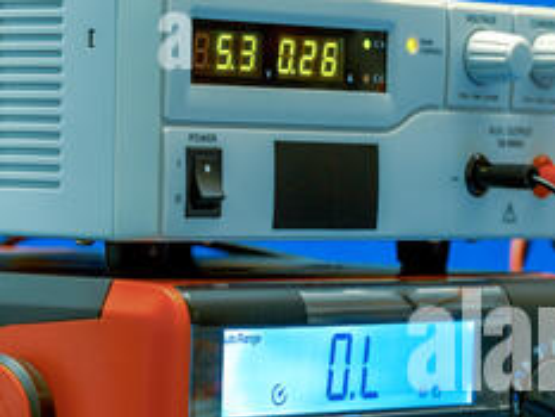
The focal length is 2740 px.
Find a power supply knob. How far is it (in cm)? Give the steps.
Location: (496, 55)
Edge pixels: (465, 58), (529, 55)
Size in the image = sqrt((529 - 465)^2 + (58 - 55)^2) = 64 px
True size: about 2.9 cm
Depth = focal length * true size / size in the image = 2740 * 2.9 / 64 = 124.2 cm
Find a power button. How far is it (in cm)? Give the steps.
Location: (206, 182)
Edge pixels: (203, 148), (206, 215)
Size in the image = sqrt((206 - 203)^2 + (215 - 148)^2) = 67 px
True size: about 2.8 cm
Depth = focal length * true size / size in the image = 2740 * 2.8 / 67 = 114.5 cm
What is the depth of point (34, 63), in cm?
117.5
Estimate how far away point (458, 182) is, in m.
1.246
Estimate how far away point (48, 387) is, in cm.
114.8
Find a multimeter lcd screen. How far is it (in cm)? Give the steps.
Location: (346, 370)
Edge pixels: (222, 377), (475, 361)
Size in the image = sqrt((475 - 222)^2 + (377 - 361)^2) = 254 px
True size: about 10.9 cm
Depth = focal length * true size / size in the image = 2740 * 10.9 / 254 = 117.6 cm
